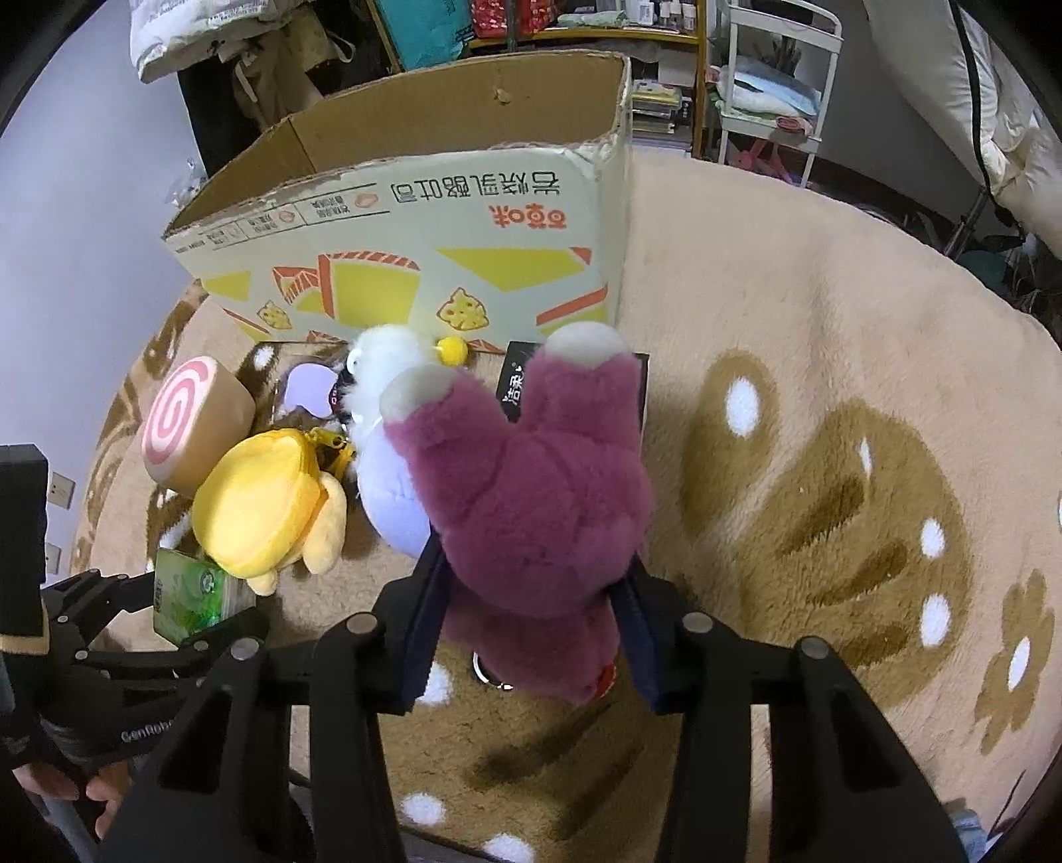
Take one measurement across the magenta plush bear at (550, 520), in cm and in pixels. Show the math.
Physical span ≈ 5.1 cm
Edges: (445, 551), (652, 492)
Span in the image = √((652 − 445)² + (551 − 492)²) = 215 px
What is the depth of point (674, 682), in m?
0.062
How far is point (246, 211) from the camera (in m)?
0.123
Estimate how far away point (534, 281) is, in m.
0.146
